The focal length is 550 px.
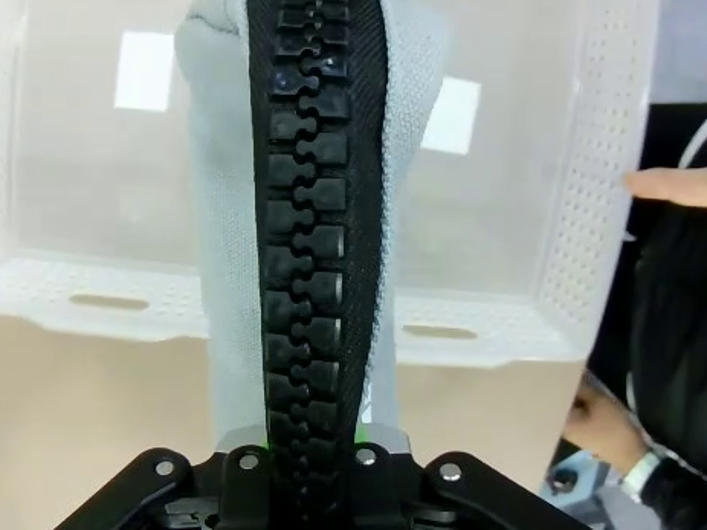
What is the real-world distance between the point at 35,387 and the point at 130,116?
23.3cm

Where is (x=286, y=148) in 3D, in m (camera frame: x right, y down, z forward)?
(-0.011, -0.019, 0.092)

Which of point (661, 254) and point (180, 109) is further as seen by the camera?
point (661, 254)

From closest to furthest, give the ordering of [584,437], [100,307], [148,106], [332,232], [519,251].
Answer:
1. [332,232]
2. [100,307]
3. [148,106]
4. [519,251]
5. [584,437]

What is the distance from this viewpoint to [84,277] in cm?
34.5

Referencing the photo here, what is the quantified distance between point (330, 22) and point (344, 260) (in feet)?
0.137

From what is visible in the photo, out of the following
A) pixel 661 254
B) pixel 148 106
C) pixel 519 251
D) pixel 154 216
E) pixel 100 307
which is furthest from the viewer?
pixel 661 254

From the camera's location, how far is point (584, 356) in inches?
14.02

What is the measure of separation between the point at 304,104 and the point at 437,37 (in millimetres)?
39

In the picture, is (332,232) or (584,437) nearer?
(332,232)

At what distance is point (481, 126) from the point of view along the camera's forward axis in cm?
37.5

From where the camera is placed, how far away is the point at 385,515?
0.294 ft

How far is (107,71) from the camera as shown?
12.94 inches

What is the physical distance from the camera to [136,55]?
0.329 meters

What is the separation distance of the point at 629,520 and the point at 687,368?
1.639 m

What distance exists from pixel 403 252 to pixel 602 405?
12.52 inches

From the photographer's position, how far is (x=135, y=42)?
32.6 cm

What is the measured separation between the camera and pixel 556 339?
36.8 centimetres

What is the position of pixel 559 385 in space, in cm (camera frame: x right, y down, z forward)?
(18.1, 10.6, 45.8)

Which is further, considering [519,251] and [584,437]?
[584,437]

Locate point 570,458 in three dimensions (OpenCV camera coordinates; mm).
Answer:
(475, 422, 1101)

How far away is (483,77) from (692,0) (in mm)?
1431

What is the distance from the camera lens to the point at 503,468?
1.566 feet
